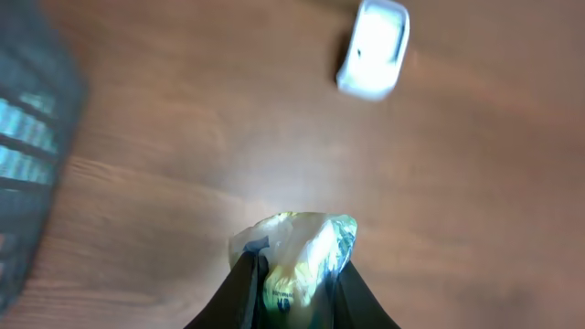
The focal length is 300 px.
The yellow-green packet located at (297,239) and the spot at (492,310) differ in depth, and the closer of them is the yellow-green packet located at (297,239).
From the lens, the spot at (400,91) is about 53.8 cm away.
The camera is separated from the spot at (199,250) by 42.5 cm.
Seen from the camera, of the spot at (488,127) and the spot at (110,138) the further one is the spot at (488,127).
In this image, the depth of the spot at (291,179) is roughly 46.9 cm.
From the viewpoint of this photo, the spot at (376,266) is 48.2 cm away.
